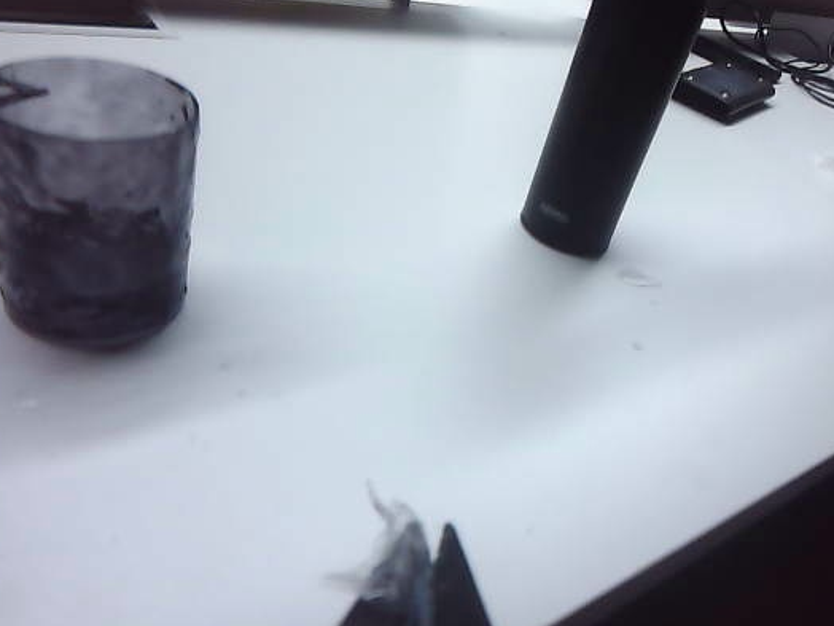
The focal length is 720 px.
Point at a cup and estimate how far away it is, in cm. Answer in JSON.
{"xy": [86, 198], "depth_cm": 26.3}
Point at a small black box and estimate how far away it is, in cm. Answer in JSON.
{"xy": [723, 88], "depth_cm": 84.9}
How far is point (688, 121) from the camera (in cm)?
78.5
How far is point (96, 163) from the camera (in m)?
0.257
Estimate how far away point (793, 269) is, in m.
0.548
